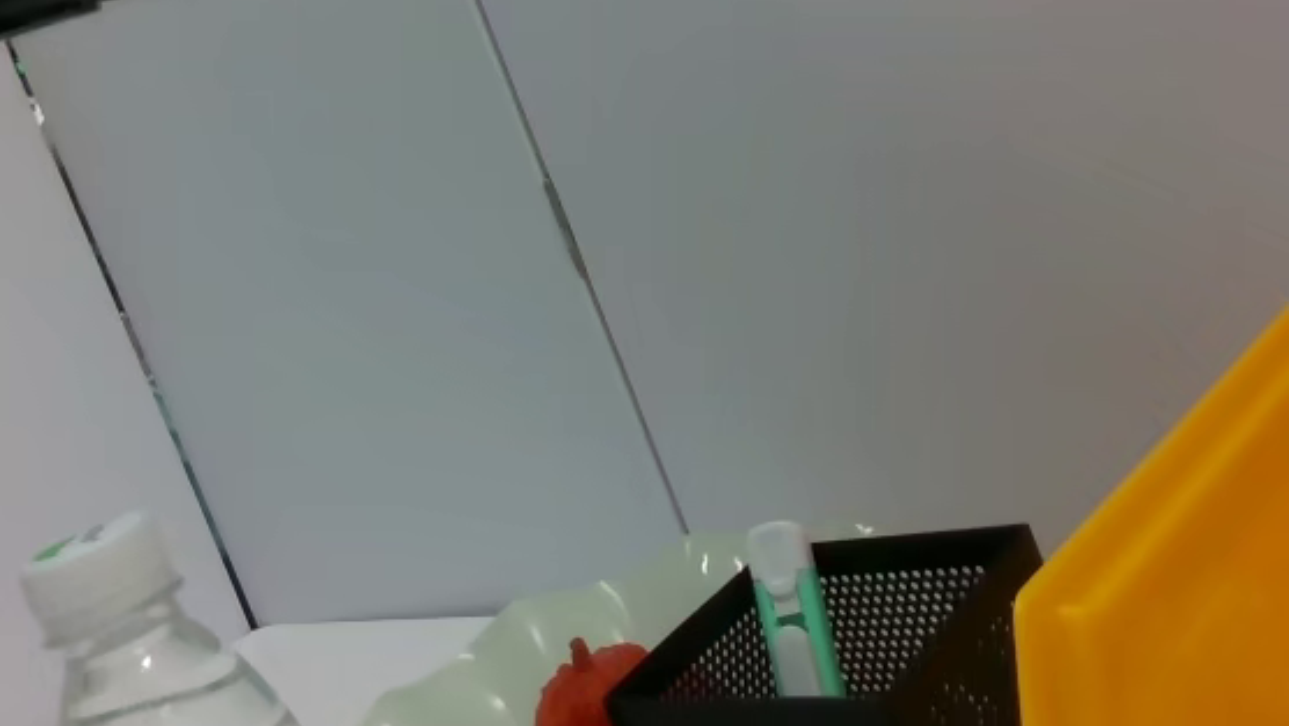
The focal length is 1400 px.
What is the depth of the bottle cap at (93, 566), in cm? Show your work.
Real size ≈ 2.2 cm
Edges: (77, 533), (118, 616)
Apparent size = √((118 − 77)² + (616 − 533)²) = 93 px
Distance from the camera = focal length × real size / apparent size = 1400 × 2.2 / 93 = 33.1 cm
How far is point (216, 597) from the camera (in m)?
0.946
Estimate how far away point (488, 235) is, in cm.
69.1
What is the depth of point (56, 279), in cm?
91.9
